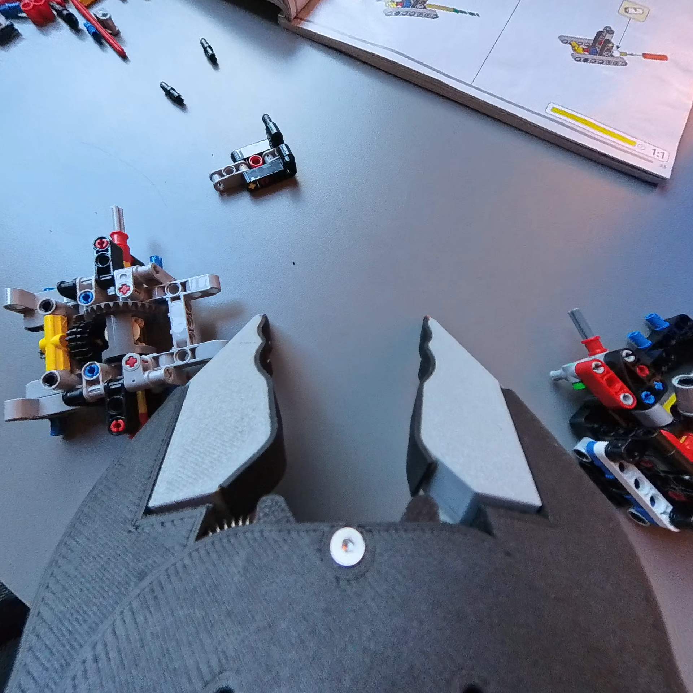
Looking at the red-and-black assembly seen at (637, 405) and the table seen at (375, 232), the one further back is the table.
Looking at the spot at pixel (310, 1) and the spot at pixel (533, 525), the one further back is the spot at pixel (310, 1).
Looking at the spot at pixel (648, 447) and the spot at pixel (474, 112), the one further back is the spot at pixel (474, 112).
Looking at the grey gear assembly seen at (112, 337) and the spot at pixel (314, 227), the one further back is the spot at pixel (314, 227).
